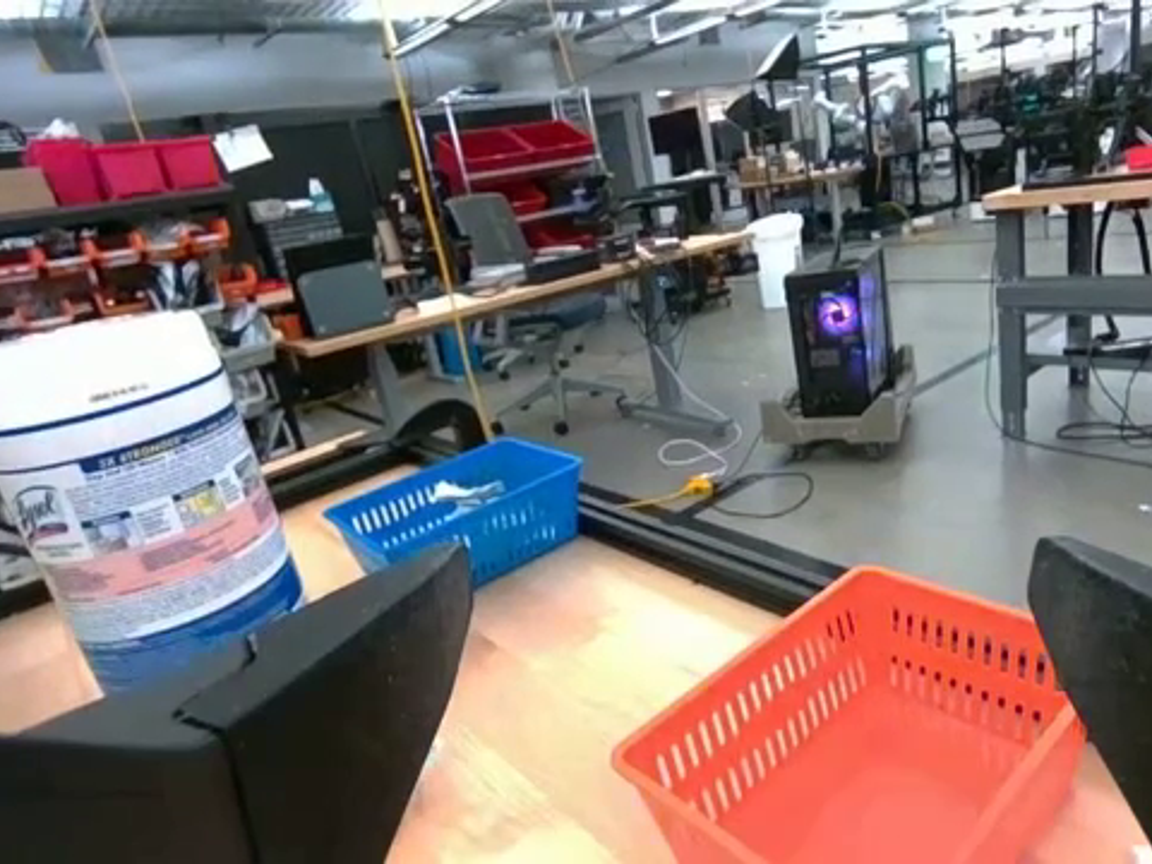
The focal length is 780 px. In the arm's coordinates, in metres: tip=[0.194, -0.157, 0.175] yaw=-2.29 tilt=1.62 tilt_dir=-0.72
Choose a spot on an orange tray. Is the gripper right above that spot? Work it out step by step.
Orange tray: at (874, 745)
Where the gripper would land: below the image
Offset right in the image ≈ 0.042 m
Offset up in the image ≈ 0.169 m
Image right, in the arm's axes = (cos(yaw), sin(yaw)) = (cos(-2.29), sin(-2.29)) = (-0.659, -0.752)
Image up, in the arm's axes = (-sin(yaw), cos(yaw)) = (0.752, -0.659)
Move = offset right * image right + offset up * image up = 0.042 * (-0.659, -0.752) + 0.169 * (0.752, -0.659) = (0.099, -0.143) m
New position = tip + move = (0.194, -0.157) + (0.099, -0.143) = (0.293, -0.300) m
Length of the move = sqrt(0.099^2 + (-0.143)^2) = 0.174 m
Lined up (within 0.02 m)? 0.174 >= 0.02, so no
